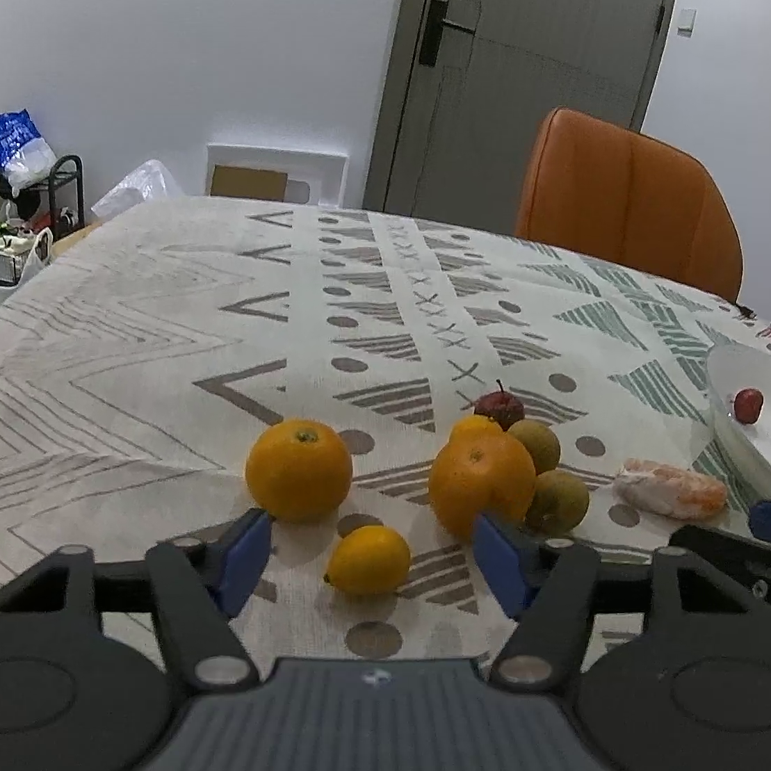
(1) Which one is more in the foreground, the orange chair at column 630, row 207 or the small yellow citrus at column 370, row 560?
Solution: small yellow citrus
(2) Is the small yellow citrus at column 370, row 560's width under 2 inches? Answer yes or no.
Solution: yes
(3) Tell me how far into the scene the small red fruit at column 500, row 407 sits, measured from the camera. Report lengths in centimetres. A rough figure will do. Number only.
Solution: 24
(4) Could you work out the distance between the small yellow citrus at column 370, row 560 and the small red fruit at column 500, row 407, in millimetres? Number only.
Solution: 111
